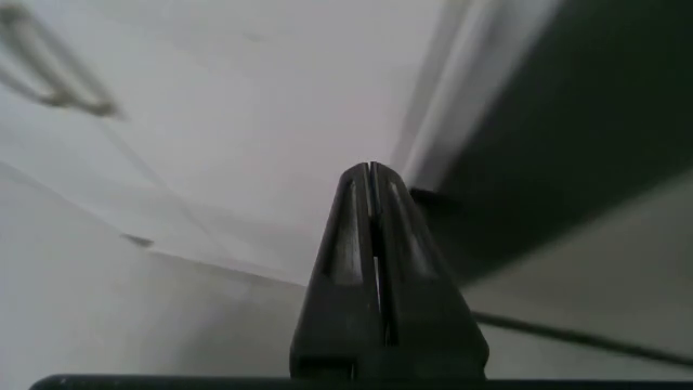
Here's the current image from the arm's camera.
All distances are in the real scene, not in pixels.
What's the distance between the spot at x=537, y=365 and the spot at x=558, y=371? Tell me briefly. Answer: ~4.3 cm
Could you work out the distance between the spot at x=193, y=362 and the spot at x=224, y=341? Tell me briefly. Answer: Just about 7.7 cm.
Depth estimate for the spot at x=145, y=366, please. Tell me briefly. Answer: Maybe 77.3 cm.
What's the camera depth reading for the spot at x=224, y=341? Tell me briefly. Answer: Depth: 79.5 cm.
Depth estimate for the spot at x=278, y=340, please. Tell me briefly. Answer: Roughly 79.8 cm.
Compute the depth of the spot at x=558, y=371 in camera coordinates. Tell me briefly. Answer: About 77.6 cm.
